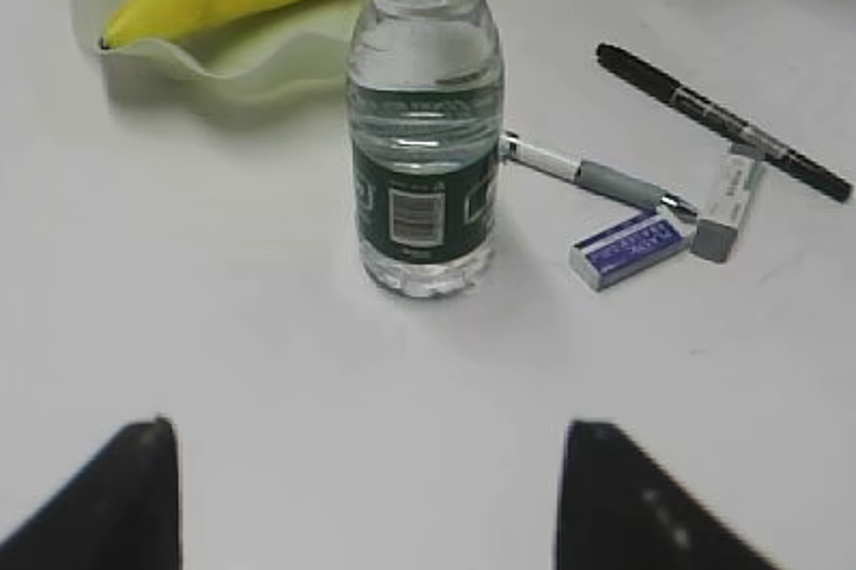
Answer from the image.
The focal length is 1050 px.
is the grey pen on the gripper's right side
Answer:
yes
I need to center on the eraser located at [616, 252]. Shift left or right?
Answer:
Confirmed: right.
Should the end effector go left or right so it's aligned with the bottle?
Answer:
Confirmed: right.
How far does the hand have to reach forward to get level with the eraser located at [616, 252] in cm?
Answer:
About 31.1 cm, forward only.
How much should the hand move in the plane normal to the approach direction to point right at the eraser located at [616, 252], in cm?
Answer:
Shift 11.0 cm right and 9.9 cm down.
